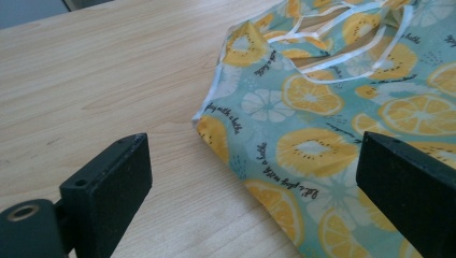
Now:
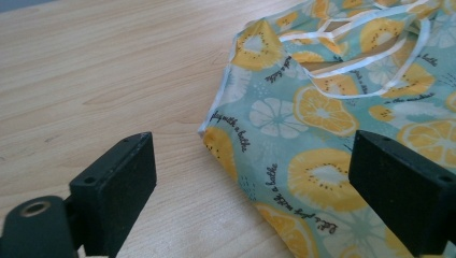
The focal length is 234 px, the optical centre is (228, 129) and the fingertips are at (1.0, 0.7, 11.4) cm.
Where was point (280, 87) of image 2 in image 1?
[268, 79]
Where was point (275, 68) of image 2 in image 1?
[262, 62]
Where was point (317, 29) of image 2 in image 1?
[293, 27]
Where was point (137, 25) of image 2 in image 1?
[132, 34]
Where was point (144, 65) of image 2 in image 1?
[139, 71]
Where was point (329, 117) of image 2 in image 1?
[317, 100]
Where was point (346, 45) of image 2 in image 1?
[331, 41]
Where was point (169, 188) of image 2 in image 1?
[164, 182]
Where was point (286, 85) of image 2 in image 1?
[274, 76]
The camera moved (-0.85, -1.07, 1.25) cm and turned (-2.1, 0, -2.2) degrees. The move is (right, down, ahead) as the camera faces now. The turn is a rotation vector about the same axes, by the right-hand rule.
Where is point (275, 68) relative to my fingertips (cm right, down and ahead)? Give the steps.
Same point in image 1: (262, 62)
Lens distortion: small, but the shift is too small to rely on once the turn is undone
Estimated depth ~ 18.6 cm
Right of the camera = (x - centre x) * depth / focal length = (275 - 228) * 18.6 / 234 = 3.7 cm
Down from the camera = (y - centre y) * depth / focal length = (68 - 129) * 18.6 / 234 = -4.8 cm
From the fingertips = (right, down, depth) - fingertips = (3.7, -4.8, 18.6) - (1.0, 0.7, 11.4) = (2.7, -5.5, 7.2) cm
Would the fingertips close on that exact spot? no
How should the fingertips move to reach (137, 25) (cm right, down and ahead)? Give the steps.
Same point in image 1: (132, 34)
Lens distortion: small
With the camera's turn undone = (132, 34) rotated by (2.1, 0, 2.2) degrees = (134, 20)
Disparity in y = 20 - 25 = -5 px, too small to triangulate
Estimated depth ~ 26.9 cm
Right of the camera ~ -10.6 cm
Down from the camera ~ -12.1 cm
From the fingertips = (right, down, depth) - fingertips = (-10.6, -12.1, 26.9) - (1.0, 0.7, 11.4) = (-11.6, -12.8, 15.5) cm
Would the fingertips close on that exact spot? no
